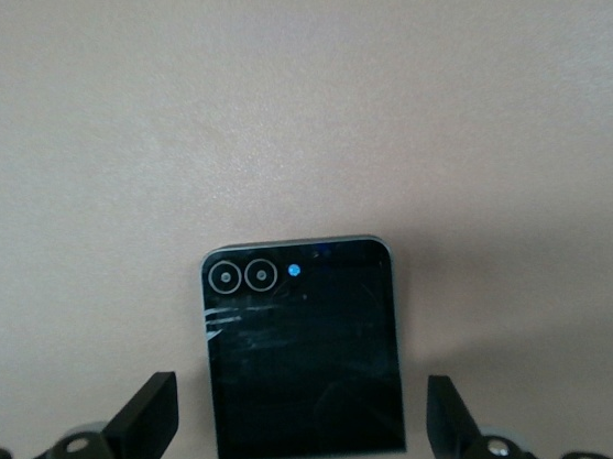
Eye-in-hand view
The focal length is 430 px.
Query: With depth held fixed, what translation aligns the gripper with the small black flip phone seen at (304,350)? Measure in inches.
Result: 0.0 left, 0.6 up
